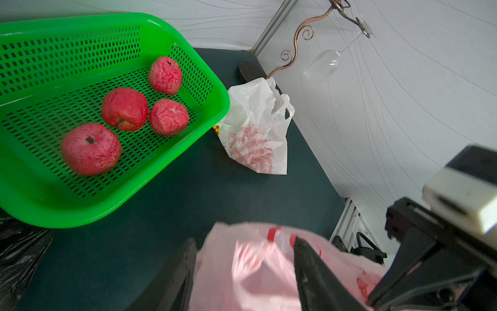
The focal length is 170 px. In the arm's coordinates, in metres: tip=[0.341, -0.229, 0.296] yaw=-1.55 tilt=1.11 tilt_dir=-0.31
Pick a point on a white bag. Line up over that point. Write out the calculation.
White bag: at (252, 127)
Going straight down, the gripper lands at: (156, 258)
Offset right in the picture: about 0.151 m
Offset up in the picture: about 0.271 m
Picture right, in the arm's axes = (cos(yaw), sin(yaw)) = (cos(-1.55), sin(-1.55)) = (0.021, -1.000)
Picture up, in the arm's axes = (-sin(yaw), cos(yaw)) = (1.000, 0.021)
Move = offset right * picture right + offset up * picture up = 0.151 * (0.021, -1.000) + 0.271 * (1.000, 0.021) = (0.274, -0.145) m
Goal = tip + move = (0.341, -0.229) + (0.274, -0.145) = (0.615, -0.374) m
Length of the move = sqrt(0.274^2 + (-0.145)^2) = 0.310 m
Lined up before the move (within 0.02 m)? 0.310 >= 0.02, so no
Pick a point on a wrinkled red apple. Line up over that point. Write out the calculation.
Wrinkled red apple: at (90, 146)
Going straight down, the gripper lands at: (156, 258)
Offset right in the picture: about -0.130 m
Offset up in the picture: about 0.128 m
Picture right, in the arm's axes = (cos(yaw), sin(yaw)) = (cos(-1.55), sin(-1.55)) = (0.021, -1.000)
Picture up, in the arm's axes = (-sin(yaw), cos(yaw)) = (1.000, 0.021)
Move = offset right * picture right + offset up * picture up = -0.130 * (0.021, -1.000) + 0.128 * (1.000, 0.021) = (0.125, 0.133) m
Goal = tip + move = (0.341, -0.229) + (0.125, 0.133) = (0.466, -0.096) m
Length of the move = sqrt(0.125^2 + 0.133^2) = 0.183 m
Lined up before the move (within 0.02 m)? 0.183 >= 0.02, so no
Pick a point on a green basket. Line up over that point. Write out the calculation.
Green basket: at (66, 59)
Going straight down, the gripper lands at: (156, 258)
Offset right in the picture: about -0.217 m
Offset up in the picture: about 0.272 m
Picture right, in the arm's axes = (cos(yaw), sin(yaw)) = (cos(-1.55), sin(-1.55)) = (0.021, -1.000)
Picture up, in the arm's axes = (-sin(yaw), cos(yaw)) = (1.000, 0.021)
Move = offset right * picture right + offset up * picture up = -0.217 * (0.021, -1.000) + 0.272 * (1.000, 0.021) = (0.267, 0.223) m
Goal = tip + move = (0.341, -0.229) + (0.267, 0.223) = (0.608, -0.006) m
Length of the move = sqrt(0.267^2 + 0.223^2) = 0.348 m
Lined up before the move (within 0.02 m)? 0.348 >= 0.02, so no
